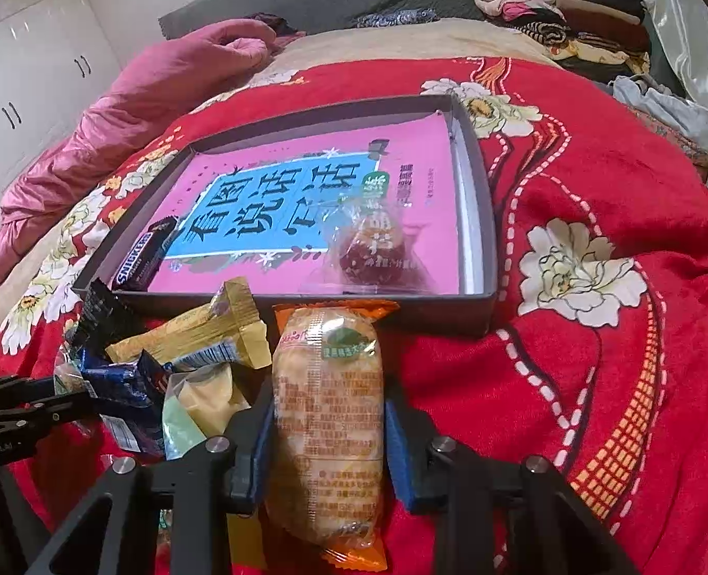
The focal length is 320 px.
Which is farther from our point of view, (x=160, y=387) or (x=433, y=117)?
(x=433, y=117)

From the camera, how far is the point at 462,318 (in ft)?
0.383

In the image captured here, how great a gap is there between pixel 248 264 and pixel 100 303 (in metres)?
0.104

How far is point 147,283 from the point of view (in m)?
0.206

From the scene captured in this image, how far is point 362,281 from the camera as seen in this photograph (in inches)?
5.64

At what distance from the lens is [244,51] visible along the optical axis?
76.6 cm

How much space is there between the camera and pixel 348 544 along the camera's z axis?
79 mm

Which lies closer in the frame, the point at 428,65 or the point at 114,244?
the point at 114,244

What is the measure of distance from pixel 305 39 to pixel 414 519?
1.851 metres

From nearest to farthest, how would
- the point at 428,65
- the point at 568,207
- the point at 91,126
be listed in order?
the point at 568,207, the point at 428,65, the point at 91,126

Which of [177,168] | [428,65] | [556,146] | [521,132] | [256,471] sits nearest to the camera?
[256,471]

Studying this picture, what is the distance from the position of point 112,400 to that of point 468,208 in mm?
216

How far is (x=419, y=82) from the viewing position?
36.6 cm

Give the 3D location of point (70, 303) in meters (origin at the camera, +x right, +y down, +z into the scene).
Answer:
(-0.251, 0.011, 0.200)

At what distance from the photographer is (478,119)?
253 mm

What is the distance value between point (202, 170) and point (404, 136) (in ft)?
0.723

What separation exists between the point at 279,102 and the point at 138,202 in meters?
0.272

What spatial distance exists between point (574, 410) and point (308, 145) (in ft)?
0.954

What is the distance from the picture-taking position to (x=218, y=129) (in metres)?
0.409

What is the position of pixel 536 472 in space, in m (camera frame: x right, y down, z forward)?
(0.048, 0.047, 0.062)

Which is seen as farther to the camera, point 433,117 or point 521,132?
point 433,117

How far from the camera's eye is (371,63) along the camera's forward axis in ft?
1.593

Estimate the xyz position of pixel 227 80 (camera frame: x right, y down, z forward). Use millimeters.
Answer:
(-355, -612, 735)
